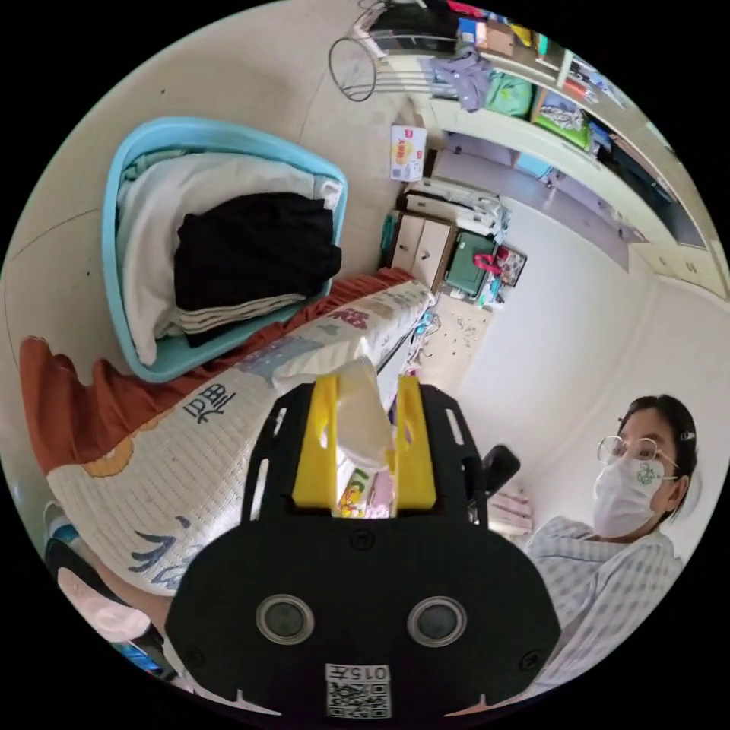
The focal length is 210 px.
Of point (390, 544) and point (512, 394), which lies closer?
point (390, 544)

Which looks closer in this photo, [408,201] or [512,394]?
[408,201]

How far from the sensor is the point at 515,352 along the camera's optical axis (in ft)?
5.641

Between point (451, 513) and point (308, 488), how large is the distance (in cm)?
4.7

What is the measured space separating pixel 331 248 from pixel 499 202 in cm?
136.5

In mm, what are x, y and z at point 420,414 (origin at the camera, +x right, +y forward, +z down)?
(22, 91, 19)

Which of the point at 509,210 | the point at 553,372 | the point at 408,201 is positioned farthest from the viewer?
the point at 553,372

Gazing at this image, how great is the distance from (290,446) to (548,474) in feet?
11.132

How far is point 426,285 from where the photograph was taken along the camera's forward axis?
1.466m

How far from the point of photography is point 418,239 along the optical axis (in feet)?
4.439

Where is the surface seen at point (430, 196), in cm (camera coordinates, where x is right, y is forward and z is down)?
(45.0, 120.4, -129.0)

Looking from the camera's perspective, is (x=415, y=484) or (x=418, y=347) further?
(x=418, y=347)

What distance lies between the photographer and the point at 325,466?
71 mm

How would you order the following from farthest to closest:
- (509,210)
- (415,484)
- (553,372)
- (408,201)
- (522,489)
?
(522,489) → (553,372) → (408,201) → (509,210) → (415,484)

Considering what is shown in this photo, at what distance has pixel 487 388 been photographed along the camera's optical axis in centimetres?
200.6

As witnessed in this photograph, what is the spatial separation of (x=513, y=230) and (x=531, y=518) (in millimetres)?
3454

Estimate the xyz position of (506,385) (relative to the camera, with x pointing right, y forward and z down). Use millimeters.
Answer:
(1401, 1903, 129)

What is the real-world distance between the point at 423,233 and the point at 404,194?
396 mm

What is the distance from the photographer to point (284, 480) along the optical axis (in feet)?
0.211

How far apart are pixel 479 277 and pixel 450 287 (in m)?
0.253

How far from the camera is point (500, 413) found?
2.074 meters

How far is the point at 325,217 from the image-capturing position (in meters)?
0.436

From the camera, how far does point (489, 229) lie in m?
1.157
